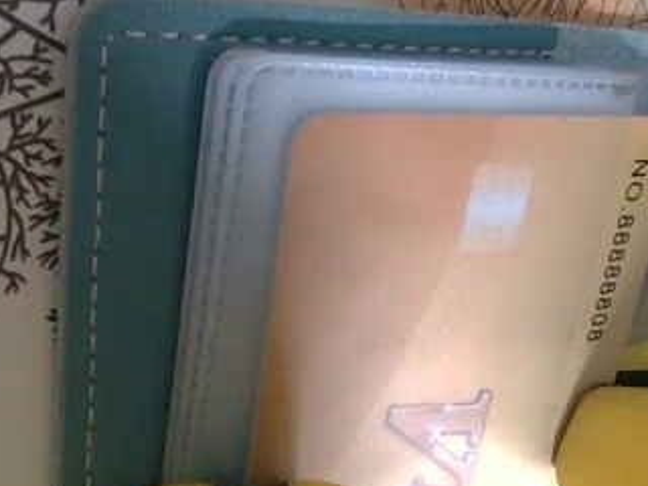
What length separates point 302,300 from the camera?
0.277 ft

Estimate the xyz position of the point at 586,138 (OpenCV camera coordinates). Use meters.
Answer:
(0.030, -0.012, 0.095)

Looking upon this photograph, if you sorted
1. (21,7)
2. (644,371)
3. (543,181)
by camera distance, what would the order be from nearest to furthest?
(21,7), (543,181), (644,371)

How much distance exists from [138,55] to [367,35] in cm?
2.5

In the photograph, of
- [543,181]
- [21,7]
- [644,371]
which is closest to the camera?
[21,7]

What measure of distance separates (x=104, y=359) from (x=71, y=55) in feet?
0.10

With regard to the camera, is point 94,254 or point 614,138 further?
point 614,138

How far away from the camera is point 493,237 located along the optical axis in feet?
0.30

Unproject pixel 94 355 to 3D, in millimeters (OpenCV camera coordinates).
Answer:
(-24, 12, 81)

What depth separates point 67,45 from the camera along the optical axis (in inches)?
2.75

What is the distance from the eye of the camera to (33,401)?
0.08 m

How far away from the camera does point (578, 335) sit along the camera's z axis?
10.7 cm

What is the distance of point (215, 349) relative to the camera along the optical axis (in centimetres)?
8.3

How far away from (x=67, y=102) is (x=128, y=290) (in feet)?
0.07

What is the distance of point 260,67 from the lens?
74 millimetres

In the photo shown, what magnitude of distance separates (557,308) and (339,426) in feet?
0.10

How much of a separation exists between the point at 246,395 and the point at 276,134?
0.03 metres

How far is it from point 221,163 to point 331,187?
0.01 m

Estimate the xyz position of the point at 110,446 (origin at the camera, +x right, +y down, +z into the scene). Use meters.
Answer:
(-0.024, 0.022, 0.085)

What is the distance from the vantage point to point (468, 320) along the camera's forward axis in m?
0.10

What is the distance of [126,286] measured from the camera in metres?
0.08

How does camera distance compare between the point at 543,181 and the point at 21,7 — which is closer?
the point at 21,7

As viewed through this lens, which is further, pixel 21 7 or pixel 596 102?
pixel 596 102
